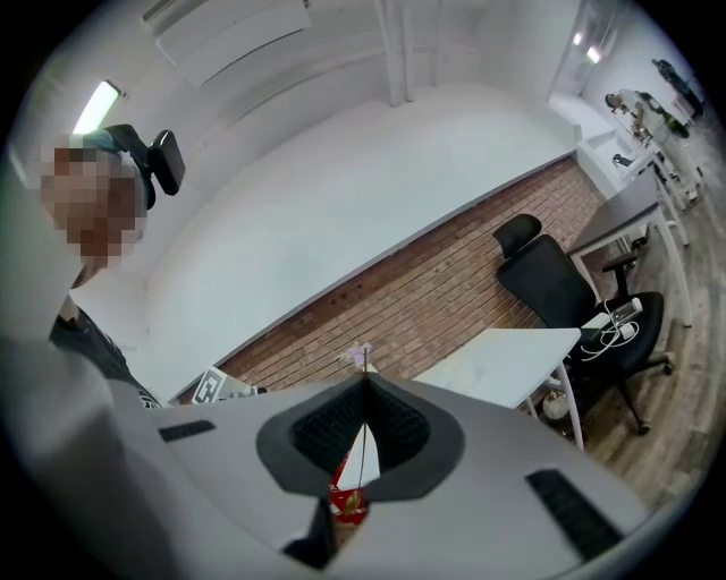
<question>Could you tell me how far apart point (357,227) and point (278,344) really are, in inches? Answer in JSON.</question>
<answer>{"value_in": 37.7}</answer>
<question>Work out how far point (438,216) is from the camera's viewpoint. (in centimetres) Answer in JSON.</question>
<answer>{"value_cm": 93.2}</answer>
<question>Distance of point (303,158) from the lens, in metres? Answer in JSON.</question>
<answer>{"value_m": 1.254}</answer>
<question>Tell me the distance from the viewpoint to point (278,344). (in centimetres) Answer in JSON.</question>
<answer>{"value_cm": 110.1}</answer>
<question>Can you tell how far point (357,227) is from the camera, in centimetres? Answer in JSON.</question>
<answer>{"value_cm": 100.4}</answer>
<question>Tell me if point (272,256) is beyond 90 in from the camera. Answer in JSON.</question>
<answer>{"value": false}</answer>
